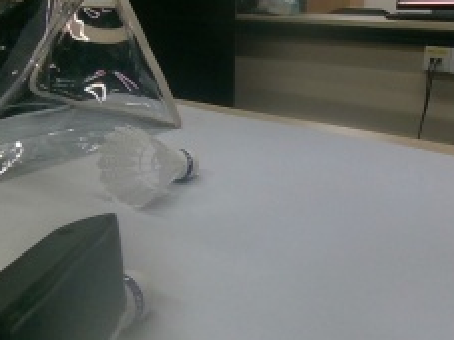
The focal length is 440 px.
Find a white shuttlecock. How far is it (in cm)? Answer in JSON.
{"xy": [143, 165], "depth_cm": 32.2}
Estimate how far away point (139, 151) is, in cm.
32.2
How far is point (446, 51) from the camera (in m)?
1.015
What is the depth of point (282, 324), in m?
0.214
